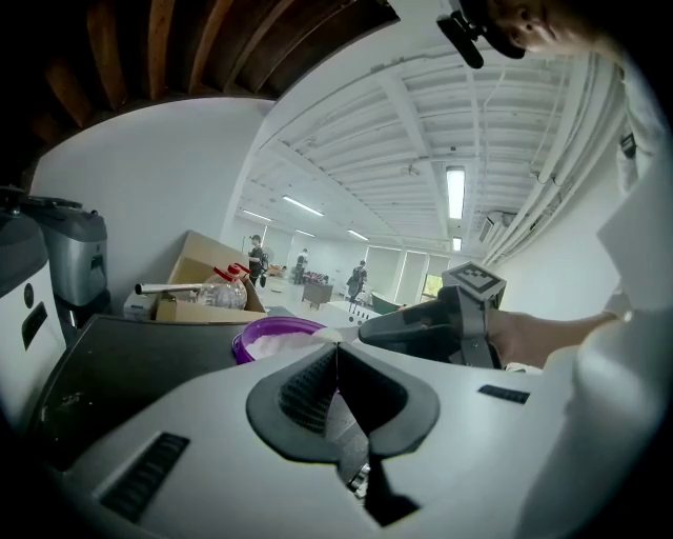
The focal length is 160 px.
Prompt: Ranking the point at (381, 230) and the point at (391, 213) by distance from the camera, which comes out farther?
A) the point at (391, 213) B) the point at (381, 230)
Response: B) the point at (381, 230)

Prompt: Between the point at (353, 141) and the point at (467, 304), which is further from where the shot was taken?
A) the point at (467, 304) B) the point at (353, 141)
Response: B) the point at (353, 141)

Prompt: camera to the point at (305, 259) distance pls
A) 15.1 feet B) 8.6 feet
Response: A) 15.1 feet

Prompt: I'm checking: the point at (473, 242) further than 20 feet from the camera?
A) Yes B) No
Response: B) No

